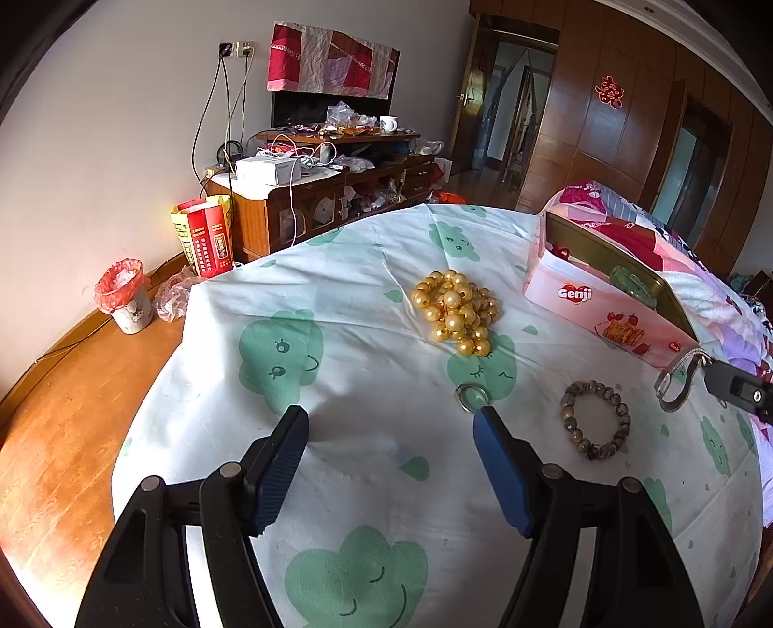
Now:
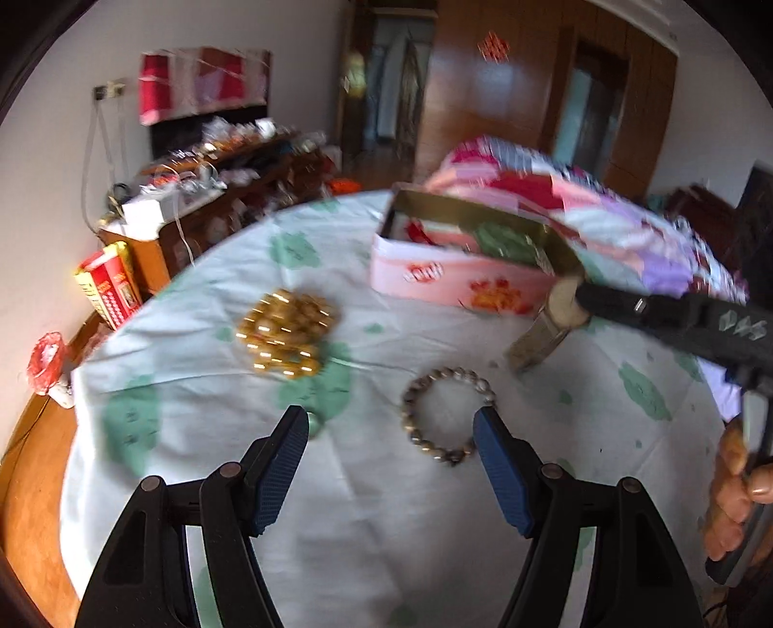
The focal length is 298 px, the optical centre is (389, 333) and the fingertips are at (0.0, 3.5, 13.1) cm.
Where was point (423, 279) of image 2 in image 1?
[573, 299]
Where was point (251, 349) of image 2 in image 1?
[426, 317]
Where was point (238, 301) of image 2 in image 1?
[405, 269]
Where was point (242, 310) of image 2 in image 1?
[409, 279]
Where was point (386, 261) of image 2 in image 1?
[548, 273]
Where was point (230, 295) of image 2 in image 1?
[396, 261]
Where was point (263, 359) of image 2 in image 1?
[446, 328]
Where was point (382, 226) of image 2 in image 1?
[546, 241]
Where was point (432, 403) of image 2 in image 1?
[580, 408]
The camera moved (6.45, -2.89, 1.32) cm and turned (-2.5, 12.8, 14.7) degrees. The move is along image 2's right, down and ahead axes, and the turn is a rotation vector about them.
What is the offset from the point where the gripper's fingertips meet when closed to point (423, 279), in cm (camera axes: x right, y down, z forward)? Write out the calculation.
Match in image 1: (573, 299)
Lens distortion: too large to triangulate
Depth by eye ~ 22.9 cm
Right of the camera = (x - centre x) * depth / focal length = (423 - 389) * 22.9 / 298 = 2.6 cm
Down from the camera = (y - centre y) * depth / focal length = (279 - 333) * 22.9 / 298 = -4.1 cm
Offset = (right, down, depth) - fingertips = (2.6, -4.1, 22.9) - (0.0, 3.5, 13.1) = (2.6, -7.6, 9.8) cm
Between the fingers? no
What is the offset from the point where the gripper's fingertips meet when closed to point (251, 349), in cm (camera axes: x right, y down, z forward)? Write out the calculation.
Match in image 1: (426, 317)
Lens distortion: too large to triangulate
Depth by eye ~ 17.2 cm
Right of the camera ~ -8.7 cm
Down from the camera ~ 1.1 cm
Offset = (right, down, depth) - fingertips = (-8.7, 1.1, 17.2) - (0.0, 3.5, 13.1) = (-8.7, -2.4, 4.1) cm
Between the fingers? no
